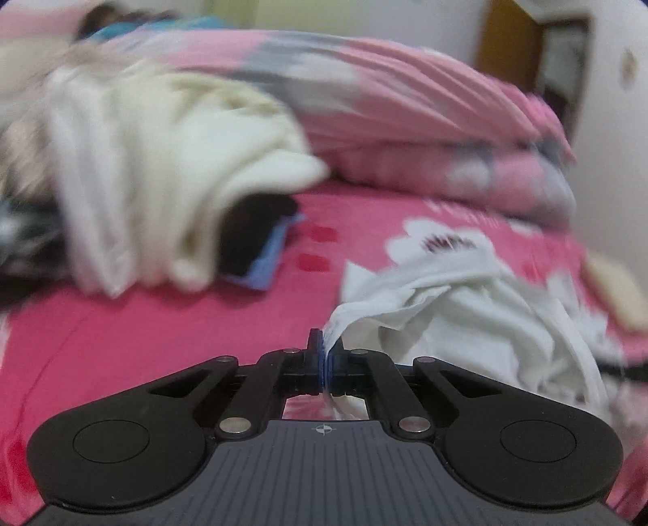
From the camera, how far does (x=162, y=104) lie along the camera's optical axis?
28.1 cm

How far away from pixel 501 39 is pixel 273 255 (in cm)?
264.3

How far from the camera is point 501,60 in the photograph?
5.590 ft

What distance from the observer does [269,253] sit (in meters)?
0.299

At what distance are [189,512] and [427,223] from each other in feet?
1.930

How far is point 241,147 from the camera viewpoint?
31.6cm

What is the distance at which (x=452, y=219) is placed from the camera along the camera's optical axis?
0.615 meters

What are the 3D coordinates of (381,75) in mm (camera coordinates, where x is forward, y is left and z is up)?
(468, -102, 353)

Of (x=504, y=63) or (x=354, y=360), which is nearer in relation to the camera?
(x=354, y=360)

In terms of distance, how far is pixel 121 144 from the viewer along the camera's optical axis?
9.66 inches

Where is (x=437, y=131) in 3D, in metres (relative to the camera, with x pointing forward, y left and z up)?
(0.570, -0.237, 0.293)

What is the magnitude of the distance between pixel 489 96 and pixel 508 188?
246 millimetres

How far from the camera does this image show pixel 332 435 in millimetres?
62

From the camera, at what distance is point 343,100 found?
1.554 feet

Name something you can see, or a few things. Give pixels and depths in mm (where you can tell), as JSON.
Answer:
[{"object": "pink floral bed sheet", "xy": [162, 328], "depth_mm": 249}, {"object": "crumpled white garment", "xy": [478, 320]}]

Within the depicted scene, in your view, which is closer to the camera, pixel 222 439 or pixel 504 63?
pixel 222 439

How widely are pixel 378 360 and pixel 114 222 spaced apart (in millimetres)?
271

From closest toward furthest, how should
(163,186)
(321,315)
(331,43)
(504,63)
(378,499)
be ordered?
1. (378,499)
2. (163,186)
3. (321,315)
4. (331,43)
5. (504,63)
